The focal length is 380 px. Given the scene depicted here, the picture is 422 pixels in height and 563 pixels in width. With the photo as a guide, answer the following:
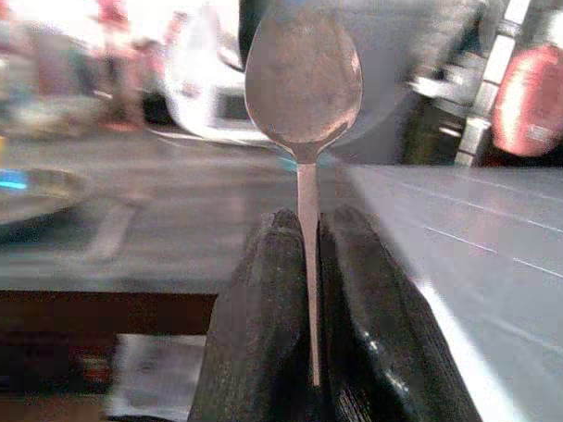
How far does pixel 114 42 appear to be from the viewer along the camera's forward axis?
73.4cm

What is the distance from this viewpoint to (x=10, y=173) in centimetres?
41.9

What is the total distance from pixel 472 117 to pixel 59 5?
2.913ft

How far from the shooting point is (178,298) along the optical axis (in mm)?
315

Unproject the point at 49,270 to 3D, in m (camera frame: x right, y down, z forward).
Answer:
(-0.198, 0.051, 0.314)

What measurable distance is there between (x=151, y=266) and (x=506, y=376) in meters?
0.275

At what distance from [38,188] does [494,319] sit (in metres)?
0.479

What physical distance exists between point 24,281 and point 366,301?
13.21 inches

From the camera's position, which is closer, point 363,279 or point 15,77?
point 363,279

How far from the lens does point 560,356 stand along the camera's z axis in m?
0.244

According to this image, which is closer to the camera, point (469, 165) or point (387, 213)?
point (387, 213)

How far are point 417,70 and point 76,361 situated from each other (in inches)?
43.11

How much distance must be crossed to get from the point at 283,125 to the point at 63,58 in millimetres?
940

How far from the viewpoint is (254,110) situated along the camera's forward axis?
123 millimetres

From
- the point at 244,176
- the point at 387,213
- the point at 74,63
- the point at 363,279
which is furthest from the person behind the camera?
the point at 74,63

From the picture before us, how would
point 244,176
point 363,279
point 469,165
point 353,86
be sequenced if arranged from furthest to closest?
point 469,165 > point 244,176 > point 353,86 > point 363,279

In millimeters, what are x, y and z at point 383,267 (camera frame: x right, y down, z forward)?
(19, 10, 69)

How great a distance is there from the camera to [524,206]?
1.582 ft

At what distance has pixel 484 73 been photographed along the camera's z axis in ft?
1.994

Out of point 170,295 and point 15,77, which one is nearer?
point 170,295

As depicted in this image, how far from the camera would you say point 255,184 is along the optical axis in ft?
1.678

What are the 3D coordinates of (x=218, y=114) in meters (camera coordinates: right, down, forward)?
(-0.115, -0.177, 0.672)

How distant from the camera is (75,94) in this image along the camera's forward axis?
879 mm
